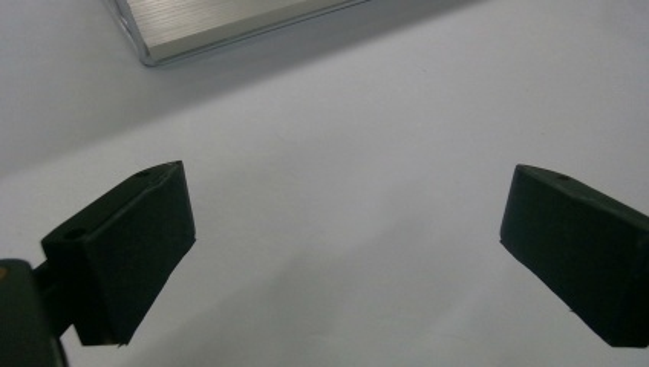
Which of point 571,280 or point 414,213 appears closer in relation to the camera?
point 571,280

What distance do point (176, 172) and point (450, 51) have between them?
8.66 inches

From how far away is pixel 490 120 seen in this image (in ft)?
0.66

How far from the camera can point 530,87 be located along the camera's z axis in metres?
0.22

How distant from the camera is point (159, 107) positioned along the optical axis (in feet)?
0.61

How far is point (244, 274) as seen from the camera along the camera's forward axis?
13.8 cm

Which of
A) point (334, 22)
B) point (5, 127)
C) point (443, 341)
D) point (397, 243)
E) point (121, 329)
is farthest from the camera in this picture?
point (334, 22)

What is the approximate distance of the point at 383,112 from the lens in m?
0.20

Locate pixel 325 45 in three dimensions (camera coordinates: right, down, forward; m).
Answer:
(0.000, -0.097, 0.232)

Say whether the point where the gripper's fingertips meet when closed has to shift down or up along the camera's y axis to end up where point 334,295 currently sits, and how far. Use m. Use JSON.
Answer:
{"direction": "down", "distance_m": 0.044}

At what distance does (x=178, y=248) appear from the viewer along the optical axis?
0.280ft

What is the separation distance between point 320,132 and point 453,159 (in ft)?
0.24

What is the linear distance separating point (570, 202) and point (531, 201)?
1.1 centimetres

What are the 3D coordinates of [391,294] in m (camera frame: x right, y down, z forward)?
(0.028, 0.046, 0.138)

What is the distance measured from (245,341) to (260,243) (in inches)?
1.56

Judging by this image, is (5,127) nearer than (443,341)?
No

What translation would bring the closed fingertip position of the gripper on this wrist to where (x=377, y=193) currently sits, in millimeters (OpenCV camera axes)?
(16, 3, 54)

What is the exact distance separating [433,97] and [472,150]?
1.77 inches

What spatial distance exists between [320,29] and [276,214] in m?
0.15

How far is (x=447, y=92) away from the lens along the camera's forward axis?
212 millimetres

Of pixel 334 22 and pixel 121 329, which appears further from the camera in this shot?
pixel 334 22

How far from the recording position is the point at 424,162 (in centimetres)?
17.9

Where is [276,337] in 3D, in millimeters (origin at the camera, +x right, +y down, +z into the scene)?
(-18, 58, 126)

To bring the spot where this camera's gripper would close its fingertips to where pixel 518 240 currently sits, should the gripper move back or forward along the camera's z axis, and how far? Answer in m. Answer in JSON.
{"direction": "back", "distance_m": 0.022}

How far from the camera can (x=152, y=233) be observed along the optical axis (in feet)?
0.25

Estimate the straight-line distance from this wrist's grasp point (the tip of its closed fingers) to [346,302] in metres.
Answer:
0.05

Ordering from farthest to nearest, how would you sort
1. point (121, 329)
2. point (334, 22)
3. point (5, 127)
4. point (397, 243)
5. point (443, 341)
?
point (334, 22) > point (5, 127) > point (397, 243) > point (443, 341) > point (121, 329)
